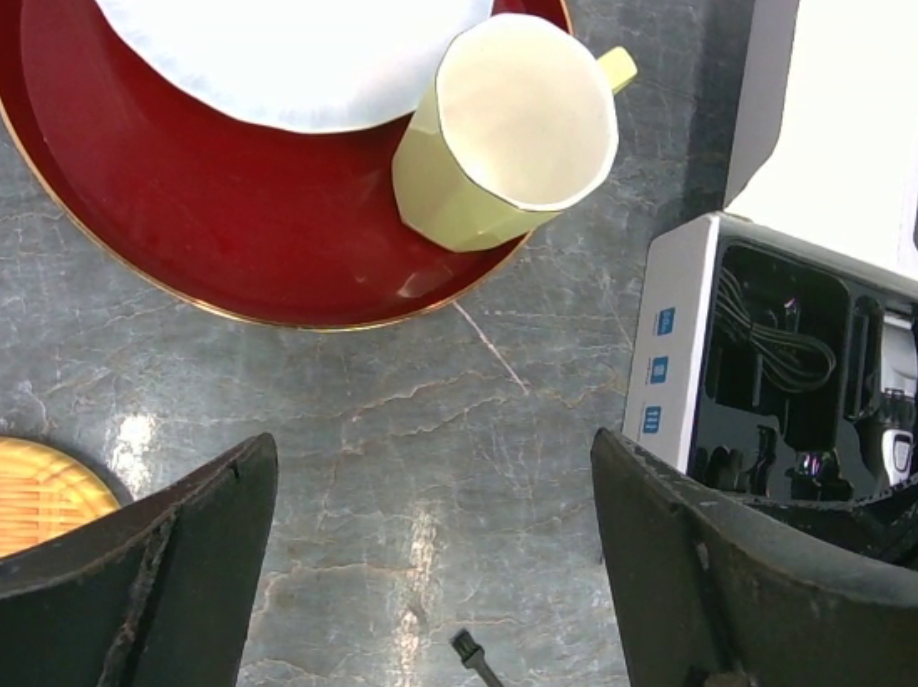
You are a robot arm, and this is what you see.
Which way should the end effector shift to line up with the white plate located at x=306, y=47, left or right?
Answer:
left
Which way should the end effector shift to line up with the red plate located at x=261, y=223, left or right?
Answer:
left
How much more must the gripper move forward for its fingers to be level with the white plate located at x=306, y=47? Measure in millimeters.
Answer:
254
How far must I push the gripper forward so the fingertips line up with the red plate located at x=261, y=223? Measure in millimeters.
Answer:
194
